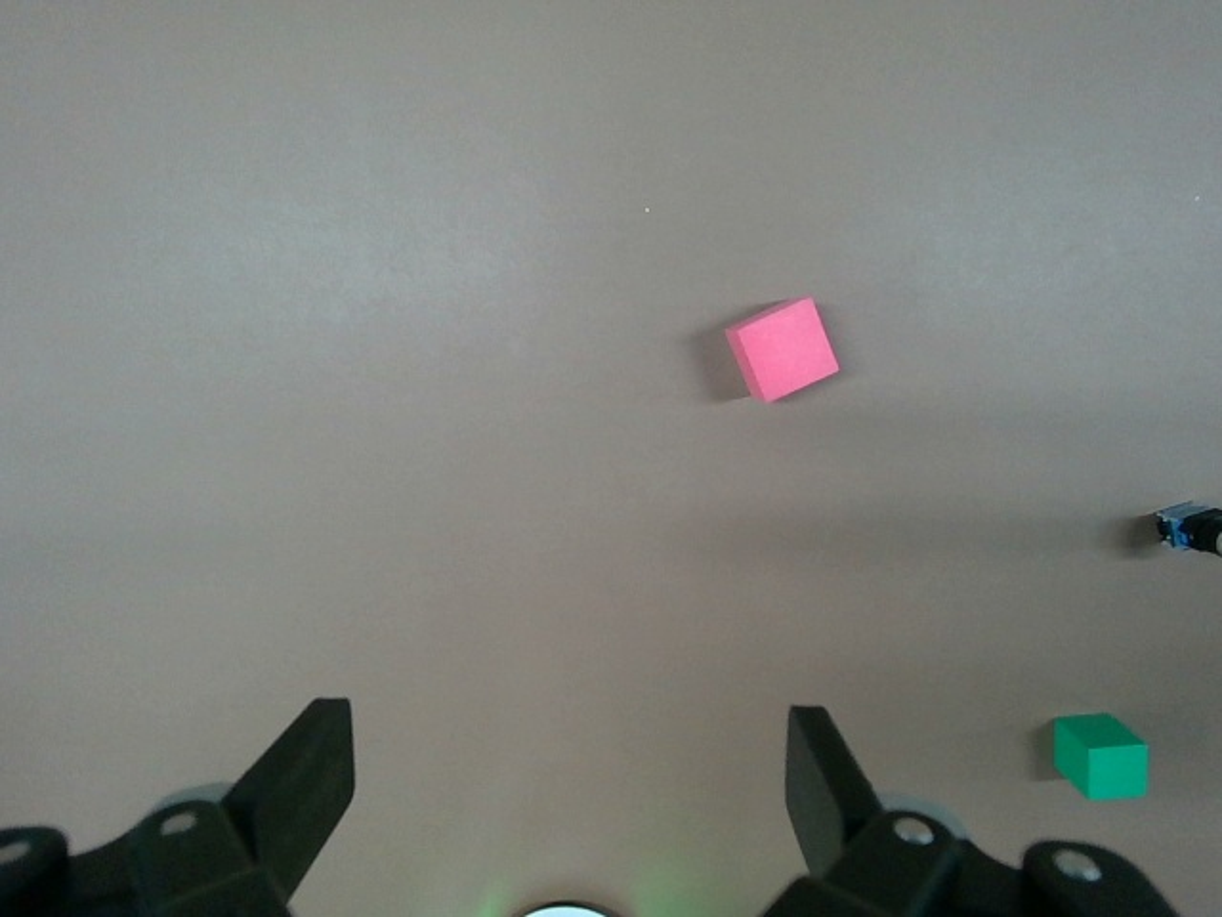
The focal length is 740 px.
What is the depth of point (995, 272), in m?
0.592
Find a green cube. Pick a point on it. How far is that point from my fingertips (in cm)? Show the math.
Where the fingertips would meet: at (570, 746), depth ~ 16.4 cm
Green cube: at (1100, 755), depth ~ 61.7 cm
Ahead = object depth - fingertip depth = 61.7 - 16.4 = 45.3 cm
Right of the fingertips ~ 41.8 cm
Down from the fingertips ~ 18.1 cm
Straight-line distance = sqrt(ahead**2 + right**2 + down**2) = sqrt(45.3**2 + 41.8**2 + 18.1**2) = 64.2 cm
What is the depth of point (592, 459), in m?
0.621
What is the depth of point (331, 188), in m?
0.580
